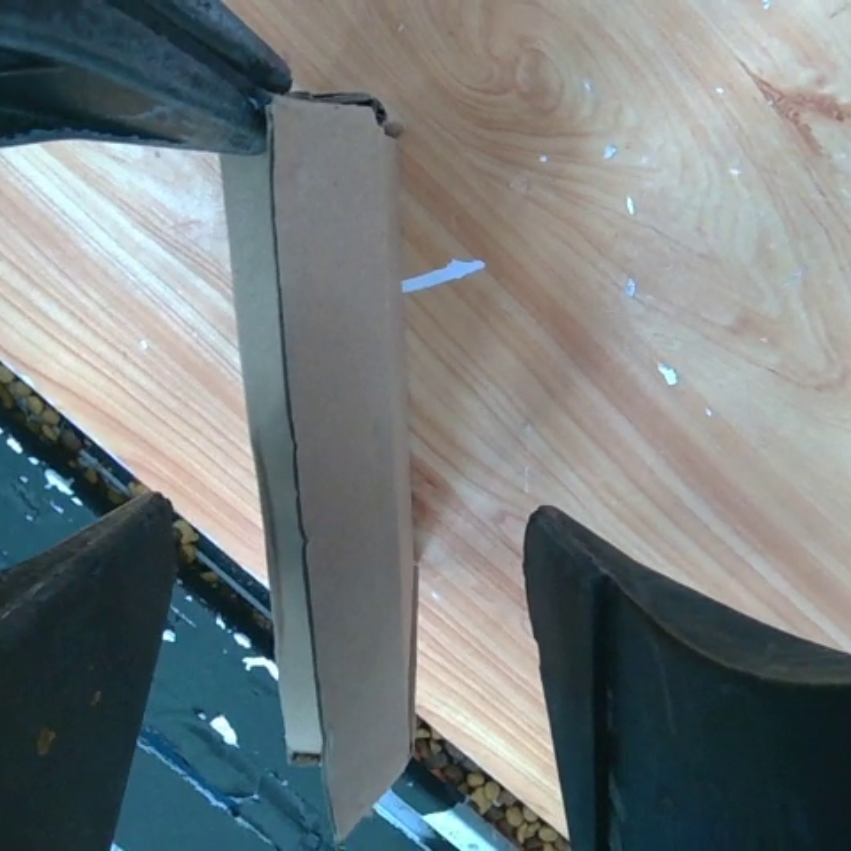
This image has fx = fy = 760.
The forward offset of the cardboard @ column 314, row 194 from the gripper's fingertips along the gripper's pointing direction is 0.9 inches.
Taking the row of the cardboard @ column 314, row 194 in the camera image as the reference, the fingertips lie below it.
